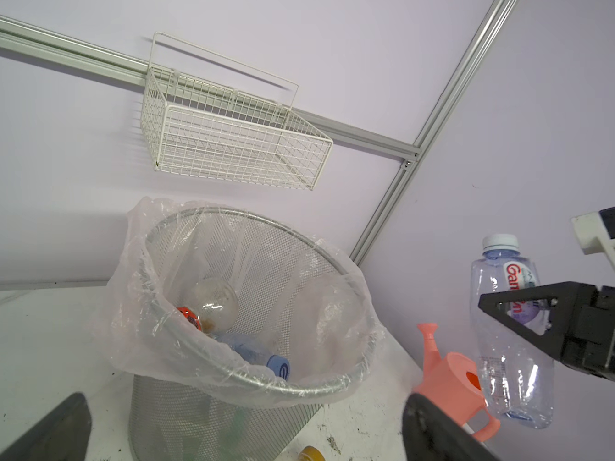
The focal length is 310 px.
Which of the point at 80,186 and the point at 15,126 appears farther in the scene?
the point at 80,186

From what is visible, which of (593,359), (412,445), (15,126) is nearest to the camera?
(412,445)

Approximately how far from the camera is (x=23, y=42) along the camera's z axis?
333mm

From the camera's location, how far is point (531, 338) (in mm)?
340

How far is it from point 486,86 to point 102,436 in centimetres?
97.2

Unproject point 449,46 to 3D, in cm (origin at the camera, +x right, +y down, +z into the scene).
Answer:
(30.2, -38.0, 76.6)

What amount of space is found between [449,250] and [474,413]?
0.339m

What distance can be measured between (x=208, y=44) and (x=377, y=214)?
0.651m

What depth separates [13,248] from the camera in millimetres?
456

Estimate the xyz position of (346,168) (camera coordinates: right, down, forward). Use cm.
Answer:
(8.8, -14.2, 80.0)

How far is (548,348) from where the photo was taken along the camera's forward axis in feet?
1.078

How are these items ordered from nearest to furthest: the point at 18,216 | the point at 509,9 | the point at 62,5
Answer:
the point at 62,5 < the point at 18,216 < the point at 509,9

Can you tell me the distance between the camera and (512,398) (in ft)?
1.162

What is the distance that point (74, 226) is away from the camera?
0.498 m

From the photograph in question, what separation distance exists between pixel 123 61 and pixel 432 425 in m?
0.506

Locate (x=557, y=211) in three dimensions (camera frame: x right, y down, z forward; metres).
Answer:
(0.466, -0.033, 0.697)

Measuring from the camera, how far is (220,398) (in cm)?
24.3

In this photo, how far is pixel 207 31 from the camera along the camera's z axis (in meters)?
0.460

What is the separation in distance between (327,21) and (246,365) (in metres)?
0.557

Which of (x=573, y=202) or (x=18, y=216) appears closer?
(x=18, y=216)

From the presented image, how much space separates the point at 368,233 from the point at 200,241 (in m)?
0.670

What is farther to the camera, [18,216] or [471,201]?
[471,201]

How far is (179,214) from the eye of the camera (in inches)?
14.04
